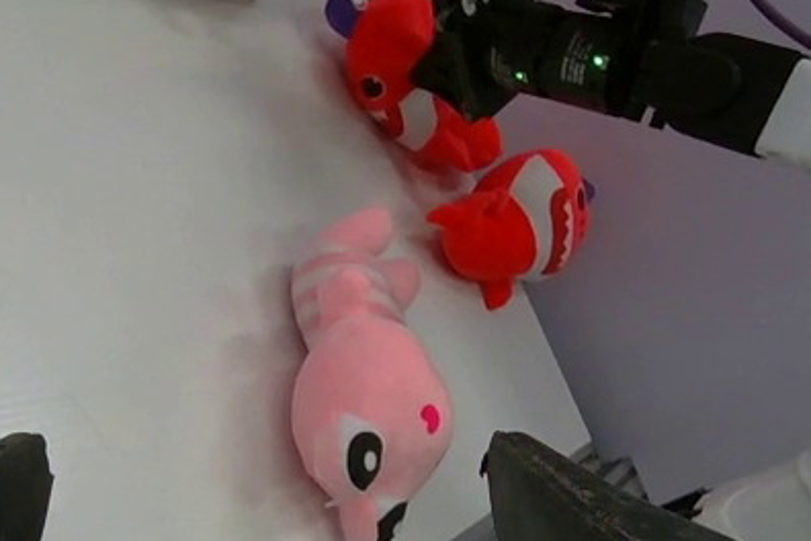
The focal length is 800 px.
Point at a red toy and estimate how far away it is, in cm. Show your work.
Position in the image: (390, 29)
Edges: (367, 1), (454, 168)
Size in the image = √((454 - 367)² + (168 - 1)²) = 188 px
True size ≈ 16.1 cm
Depth = focal length · true size / size in the image = 800 · 16.1 / 188 = 68.5 cm
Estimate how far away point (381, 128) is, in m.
0.708
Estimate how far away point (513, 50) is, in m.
0.525
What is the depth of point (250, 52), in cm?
59.9
